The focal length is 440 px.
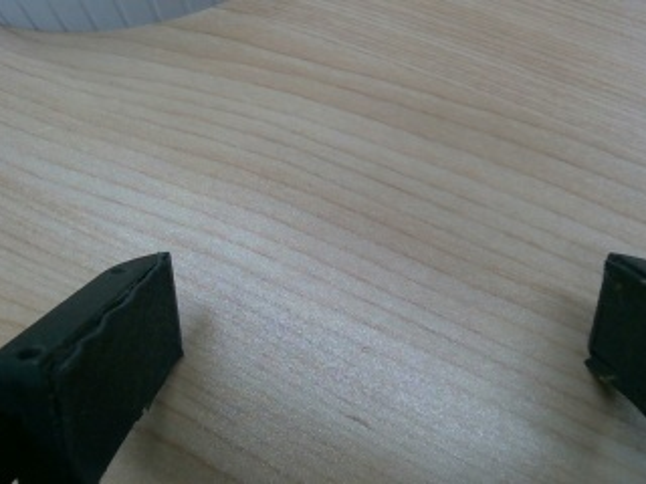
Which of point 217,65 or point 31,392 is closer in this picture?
point 31,392

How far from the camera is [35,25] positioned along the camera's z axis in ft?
0.48

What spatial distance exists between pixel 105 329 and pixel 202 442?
0.04 m

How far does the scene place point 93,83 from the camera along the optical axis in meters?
0.13

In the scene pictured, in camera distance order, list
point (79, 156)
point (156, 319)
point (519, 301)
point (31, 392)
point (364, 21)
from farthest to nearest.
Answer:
point (364, 21) → point (79, 156) → point (519, 301) → point (156, 319) → point (31, 392)

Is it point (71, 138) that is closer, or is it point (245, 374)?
point (245, 374)

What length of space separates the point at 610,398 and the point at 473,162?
0.208ft

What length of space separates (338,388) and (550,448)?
0.04 metres

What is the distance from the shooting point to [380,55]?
0.14 m

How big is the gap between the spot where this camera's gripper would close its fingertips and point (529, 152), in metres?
0.05

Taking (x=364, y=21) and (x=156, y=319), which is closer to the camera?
(x=156, y=319)

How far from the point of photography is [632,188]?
0.357ft

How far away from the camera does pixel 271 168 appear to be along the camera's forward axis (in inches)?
4.58

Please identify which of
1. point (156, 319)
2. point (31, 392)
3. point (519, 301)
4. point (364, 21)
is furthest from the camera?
point (364, 21)

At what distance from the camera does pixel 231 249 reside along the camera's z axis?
106 mm

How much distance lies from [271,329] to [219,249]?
24 millimetres

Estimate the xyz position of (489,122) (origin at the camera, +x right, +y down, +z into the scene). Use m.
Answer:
(0.047, -0.034, 0.121)

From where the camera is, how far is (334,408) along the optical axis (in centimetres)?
8.9

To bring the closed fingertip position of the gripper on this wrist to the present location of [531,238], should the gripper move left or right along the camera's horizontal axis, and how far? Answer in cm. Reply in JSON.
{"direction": "right", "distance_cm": 3.6}

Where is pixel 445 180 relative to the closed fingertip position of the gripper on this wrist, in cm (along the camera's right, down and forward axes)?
(1.7, -2.5, 0.1)

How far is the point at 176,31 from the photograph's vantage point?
14.3 cm

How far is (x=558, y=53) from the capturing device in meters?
0.13

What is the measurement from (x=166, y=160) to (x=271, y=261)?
1.67 inches

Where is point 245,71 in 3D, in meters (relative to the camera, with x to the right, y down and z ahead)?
(-0.023, -0.052, 0.133)

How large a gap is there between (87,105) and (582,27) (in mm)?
156

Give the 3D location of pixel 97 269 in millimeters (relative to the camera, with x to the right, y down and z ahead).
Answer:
(-53, 6, 106)

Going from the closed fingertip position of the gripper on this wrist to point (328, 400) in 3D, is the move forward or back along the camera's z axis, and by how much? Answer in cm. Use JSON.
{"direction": "back", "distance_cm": 2.2}
